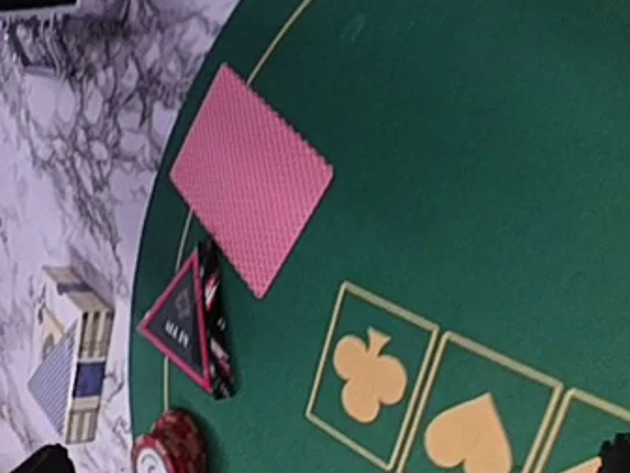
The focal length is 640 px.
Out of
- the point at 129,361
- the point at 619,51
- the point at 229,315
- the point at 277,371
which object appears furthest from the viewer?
the point at 129,361

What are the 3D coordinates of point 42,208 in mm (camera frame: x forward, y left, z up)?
(427, 192, 16)

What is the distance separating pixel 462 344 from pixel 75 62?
0.327m

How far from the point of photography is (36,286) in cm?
43.1

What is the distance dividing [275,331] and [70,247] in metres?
0.198

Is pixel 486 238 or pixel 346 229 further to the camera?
pixel 346 229

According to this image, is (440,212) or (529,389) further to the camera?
(440,212)

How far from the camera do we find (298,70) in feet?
0.823

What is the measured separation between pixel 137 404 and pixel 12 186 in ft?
0.796

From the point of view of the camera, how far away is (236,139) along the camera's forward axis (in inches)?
10.83

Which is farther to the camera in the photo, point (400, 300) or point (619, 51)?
point (400, 300)

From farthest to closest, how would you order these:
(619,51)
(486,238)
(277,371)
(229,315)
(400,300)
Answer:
(229,315)
(277,371)
(400,300)
(486,238)
(619,51)

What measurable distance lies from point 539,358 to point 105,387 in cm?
26.5

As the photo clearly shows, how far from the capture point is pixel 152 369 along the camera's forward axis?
31.8 centimetres

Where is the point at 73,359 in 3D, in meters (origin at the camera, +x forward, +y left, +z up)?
(0.344, 0.135, -0.072)

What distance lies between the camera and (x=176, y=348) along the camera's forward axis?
28.5 cm

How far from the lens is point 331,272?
0.236m

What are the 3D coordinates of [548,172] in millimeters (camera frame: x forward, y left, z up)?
(178, -68, 18)

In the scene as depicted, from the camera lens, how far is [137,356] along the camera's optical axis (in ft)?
1.078

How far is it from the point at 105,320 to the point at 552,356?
0.828ft

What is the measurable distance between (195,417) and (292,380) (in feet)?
0.232

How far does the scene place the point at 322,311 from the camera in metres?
0.239

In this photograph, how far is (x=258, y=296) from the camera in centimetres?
26.2
